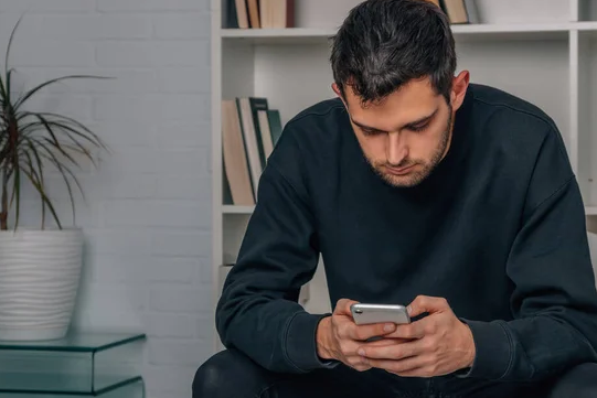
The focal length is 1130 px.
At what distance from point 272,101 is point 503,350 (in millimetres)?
1598

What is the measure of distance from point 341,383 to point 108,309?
155 centimetres

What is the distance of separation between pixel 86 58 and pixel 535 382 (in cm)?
189

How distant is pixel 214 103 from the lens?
2.79 metres

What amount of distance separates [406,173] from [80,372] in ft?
4.72

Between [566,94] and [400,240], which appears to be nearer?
[400,240]

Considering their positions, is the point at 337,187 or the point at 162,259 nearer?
the point at 337,187

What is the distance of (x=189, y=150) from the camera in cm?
310

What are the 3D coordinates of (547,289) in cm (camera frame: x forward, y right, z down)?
(167, 37, 13)

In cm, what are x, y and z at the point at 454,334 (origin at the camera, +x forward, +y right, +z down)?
(154, 21, 18)

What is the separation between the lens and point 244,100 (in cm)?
283

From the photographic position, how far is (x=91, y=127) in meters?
3.14

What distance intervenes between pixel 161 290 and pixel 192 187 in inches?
11.7

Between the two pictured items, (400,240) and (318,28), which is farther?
(318,28)

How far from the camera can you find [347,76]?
1.65 meters

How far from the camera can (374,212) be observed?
72.7 inches

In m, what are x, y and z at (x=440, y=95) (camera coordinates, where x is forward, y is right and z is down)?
(1.67, 0.21, -0.15)

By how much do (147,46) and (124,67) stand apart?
0.09 m

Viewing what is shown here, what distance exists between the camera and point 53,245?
2915 millimetres

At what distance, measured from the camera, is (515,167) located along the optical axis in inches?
70.3

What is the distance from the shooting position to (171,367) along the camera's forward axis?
315 centimetres
